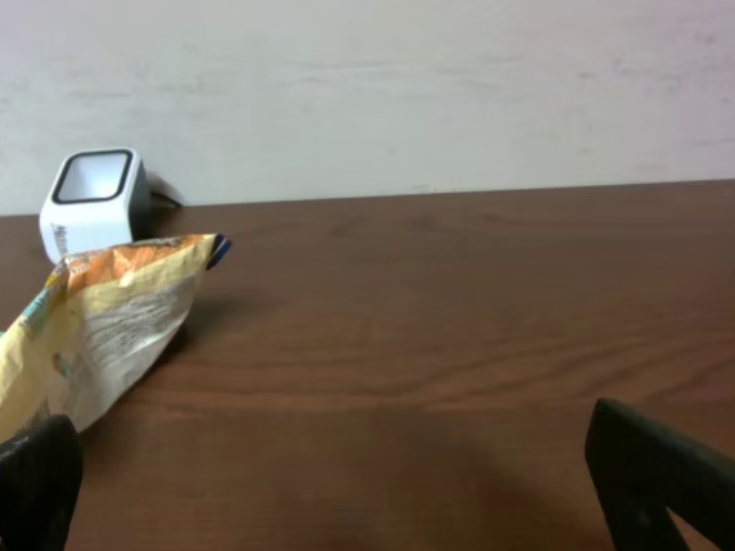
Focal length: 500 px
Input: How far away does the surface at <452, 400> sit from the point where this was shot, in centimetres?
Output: 33.1 cm
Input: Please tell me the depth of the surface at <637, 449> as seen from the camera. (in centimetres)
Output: 8.4 cm
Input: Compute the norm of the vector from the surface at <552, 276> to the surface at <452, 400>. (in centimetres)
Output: 18.5 cm
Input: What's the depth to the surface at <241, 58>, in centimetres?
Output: 51.0 cm
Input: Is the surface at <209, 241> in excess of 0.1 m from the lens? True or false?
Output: True
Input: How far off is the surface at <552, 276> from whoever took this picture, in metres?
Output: 0.458 m
